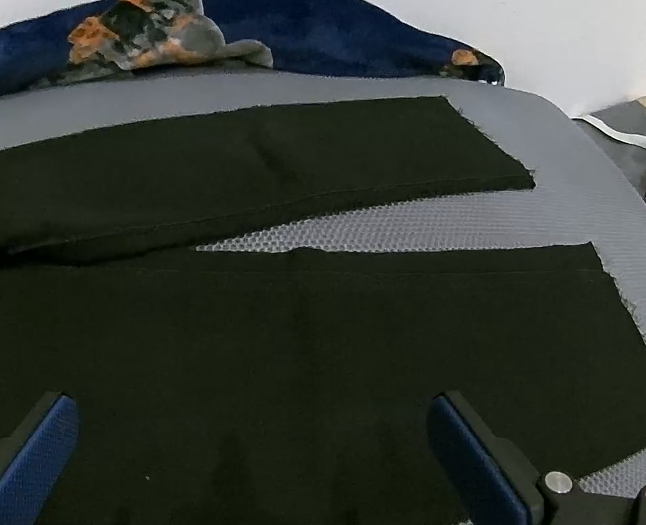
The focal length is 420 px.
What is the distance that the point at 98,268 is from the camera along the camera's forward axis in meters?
0.265

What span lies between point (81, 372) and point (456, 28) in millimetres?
721

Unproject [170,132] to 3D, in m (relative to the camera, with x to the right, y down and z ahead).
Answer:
(-0.155, -0.137, 0.399)

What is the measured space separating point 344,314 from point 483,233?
163 millimetres

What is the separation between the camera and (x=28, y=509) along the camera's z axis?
0.210 feet

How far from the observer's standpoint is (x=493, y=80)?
61.7 cm

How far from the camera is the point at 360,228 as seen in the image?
33.2 cm

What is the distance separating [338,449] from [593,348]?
215 mm

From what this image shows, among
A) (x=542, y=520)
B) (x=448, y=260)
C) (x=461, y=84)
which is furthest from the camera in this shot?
(x=461, y=84)

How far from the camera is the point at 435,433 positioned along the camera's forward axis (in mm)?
105

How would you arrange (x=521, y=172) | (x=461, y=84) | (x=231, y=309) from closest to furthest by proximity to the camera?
(x=231, y=309) → (x=521, y=172) → (x=461, y=84)

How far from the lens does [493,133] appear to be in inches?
19.17

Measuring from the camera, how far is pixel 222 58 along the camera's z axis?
0.515 meters

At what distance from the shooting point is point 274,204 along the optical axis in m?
0.335

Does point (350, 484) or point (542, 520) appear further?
point (350, 484)

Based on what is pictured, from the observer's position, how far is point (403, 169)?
0.389m

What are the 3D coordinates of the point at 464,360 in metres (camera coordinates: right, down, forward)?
(0.093, 0.062, 0.254)

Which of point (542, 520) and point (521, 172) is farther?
point (521, 172)

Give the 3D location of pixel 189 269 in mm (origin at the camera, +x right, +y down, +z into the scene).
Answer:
(-91, 5, 277)

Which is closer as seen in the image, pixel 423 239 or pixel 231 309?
pixel 231 309

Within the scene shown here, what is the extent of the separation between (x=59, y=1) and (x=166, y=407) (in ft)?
2.130

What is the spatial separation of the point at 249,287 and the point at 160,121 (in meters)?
0.259

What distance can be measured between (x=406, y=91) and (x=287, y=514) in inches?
20.48
